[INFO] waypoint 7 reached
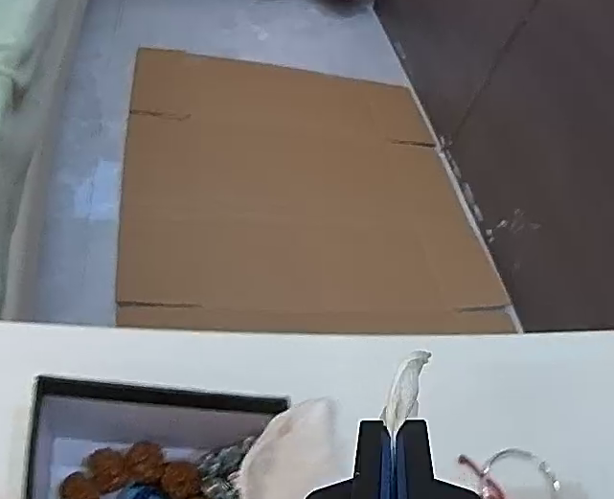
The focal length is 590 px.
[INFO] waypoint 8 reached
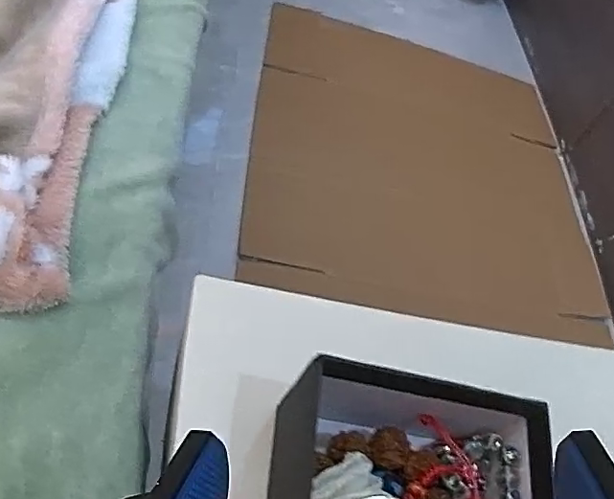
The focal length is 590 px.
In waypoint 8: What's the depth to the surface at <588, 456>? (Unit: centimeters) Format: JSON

{"value_cm": 9.2}

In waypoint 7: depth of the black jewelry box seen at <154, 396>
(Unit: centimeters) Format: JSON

{"value_cm": 22.3}

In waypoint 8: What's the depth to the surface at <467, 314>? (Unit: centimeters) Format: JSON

{"value_cm": 88.1}

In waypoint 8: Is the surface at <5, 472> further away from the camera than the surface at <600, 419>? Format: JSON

{"value": false}

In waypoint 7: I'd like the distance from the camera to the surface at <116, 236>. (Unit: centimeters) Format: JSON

{"value_cm": 88.1}

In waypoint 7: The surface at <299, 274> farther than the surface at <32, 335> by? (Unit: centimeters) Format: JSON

{"value_cm": 66.3}

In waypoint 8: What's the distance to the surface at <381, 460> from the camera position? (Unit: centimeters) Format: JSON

{"value_cm": 22.5}

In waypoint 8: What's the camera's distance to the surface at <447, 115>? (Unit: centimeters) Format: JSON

{"value_cm": 115.6}

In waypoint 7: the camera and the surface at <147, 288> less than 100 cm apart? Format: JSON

{"value": true}

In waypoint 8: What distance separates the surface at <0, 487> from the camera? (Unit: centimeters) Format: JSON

{"value_cm": 19.7}

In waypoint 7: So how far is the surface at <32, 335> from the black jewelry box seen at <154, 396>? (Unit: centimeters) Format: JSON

{"value_cm": 9.5}

